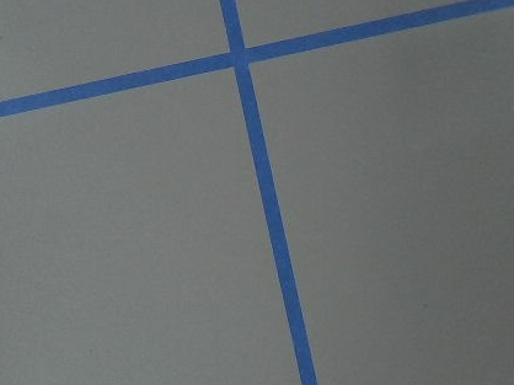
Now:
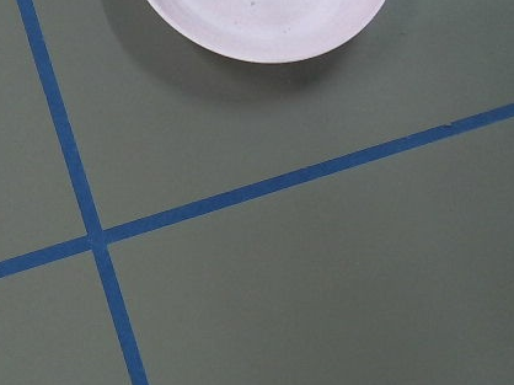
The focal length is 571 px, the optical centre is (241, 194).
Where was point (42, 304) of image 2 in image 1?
[182, 116]
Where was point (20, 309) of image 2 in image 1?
[160, 118]
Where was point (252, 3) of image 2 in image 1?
out of view
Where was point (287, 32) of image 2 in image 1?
out of view
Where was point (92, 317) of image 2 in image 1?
[229, 135]
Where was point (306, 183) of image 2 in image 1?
[465, 19]
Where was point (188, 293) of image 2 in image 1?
[327, 121]
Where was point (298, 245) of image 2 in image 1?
[448, 84]
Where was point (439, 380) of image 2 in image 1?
out of view
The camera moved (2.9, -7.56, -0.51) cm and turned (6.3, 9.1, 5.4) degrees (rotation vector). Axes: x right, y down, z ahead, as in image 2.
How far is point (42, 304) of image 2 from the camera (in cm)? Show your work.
Match in image 1: (182, 116)
Lens distortion: small
With the camera's turn undone = (182, 116) rotated by (-6.3, -9.1, -5.4) degrees = (85, 188)
Disparity in y = 188 - 304 = -116 px
Pixels from centre = 188 - 194 = -6 px
Depth = (focal length * move down - pixels from centre * move ahead) / disparity = (571 * (-7.56) - (-6) * (-0.51)) / (-116) = (-4316.76 - 3.06) / (-116) = -4319.82 / (-116) = 37.2 cm
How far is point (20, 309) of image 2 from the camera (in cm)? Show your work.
Match in image 1: (160, 118)
Lens distortion: small
With the camera's turn undone = (160, 118) rotated by (-6.3, -9.1, -5.4) degrees = (62, 192)
Disparity in y = 192 - 309 = -117 px
Pixels from centre = 192 - 194 = -2 px
Depth = (focal length * move down - pixels from centre * move ahead) / disparity = (571 * (-7.56) - (-2) * (-0.51)) / (-117) = (-4316.76 - 1.02) / (-117) = -4317.78 / (-117) = 36.9 cm
